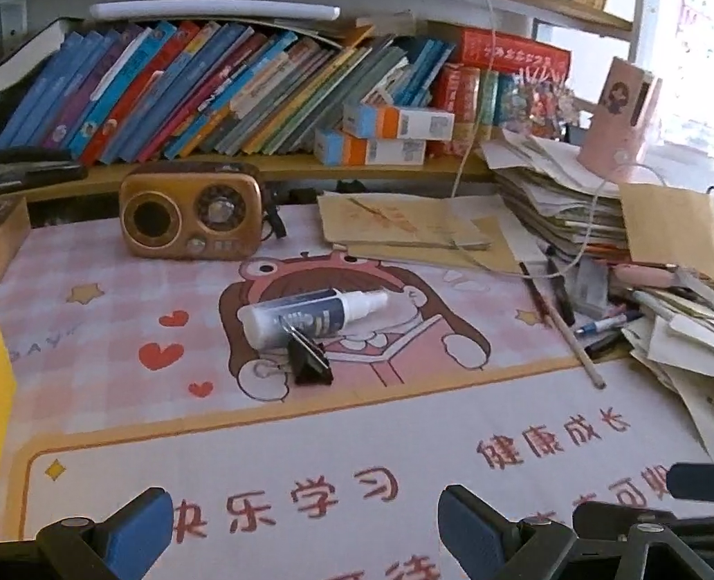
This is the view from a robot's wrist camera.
Depth of the black binder clip at pixel (x=310, y=357) from the viewer?
1: 342 millimetres
2: 697 millimetres
Answer: 1
Calculate the distance from the printed mat at pixel (x=376, y=460) to the black binder clip at pixel (x=310, y=357).
1: 86 millimetres
2: 57 millimetres
3: 37 millimetres
4: 24 millimetres
Answer: 1
Can you tell how far the bookshelf at pixel (x=237, y=94) is from the camera?
1: 180 millimetres
2: 633 millimetres
3: 274 millimetres
4: 416 millimetres
Answer: 2
Which is the closer of the two, the brown retro radio at pixel (x=192, y=211) or the printed mat at pixel (x=376, y=460)?
1: the printed mat
2: the brown retro radio
Answer: 1
What depth would a depth sensor at the camera report for point (x=641, y=395)?
1: 930 millimetres
2: 589 millimetres
3: 374 millimetres
Answer: 3
Say how far the white spray bottle at pixel (x=313, y=315) is from the bookshelf at pixel (x=237, y=94).
1: 871 millimetres
2: 401 millimetres
3: 184 millimetres
Answer: 2
Is point (x=473, y=250) further back in the scene than point (x=474, y=560)?
1: No
2: Yes
Answer: 2
Check whether point (x=599, y=139) lies at a greater depth than the white spray bottle at pixel (x=313, y=315).
1: No
2: Yes
Answer: 2
